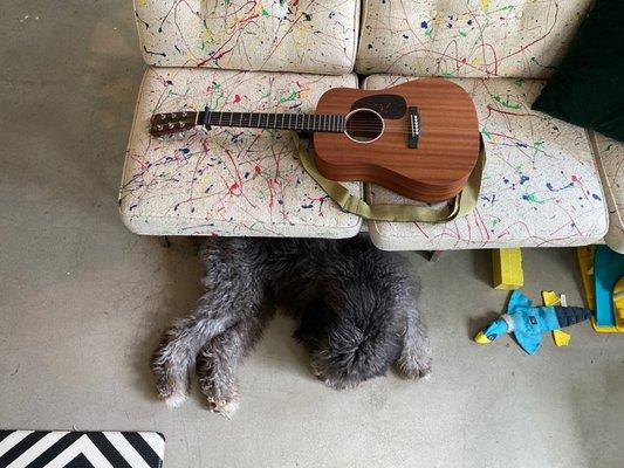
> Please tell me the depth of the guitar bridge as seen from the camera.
approx. 2.07 meters
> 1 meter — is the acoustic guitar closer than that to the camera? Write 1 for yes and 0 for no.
0
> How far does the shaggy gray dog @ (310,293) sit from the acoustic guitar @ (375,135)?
approx. 0.58 meters
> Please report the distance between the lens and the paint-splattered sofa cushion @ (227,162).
approx. 2.12 meters
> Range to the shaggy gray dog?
approx. 2.36 meters
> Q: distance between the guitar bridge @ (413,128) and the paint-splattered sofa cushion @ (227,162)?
approx. 0.55 meters
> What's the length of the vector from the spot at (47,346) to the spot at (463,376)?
approx. 1.37 meters
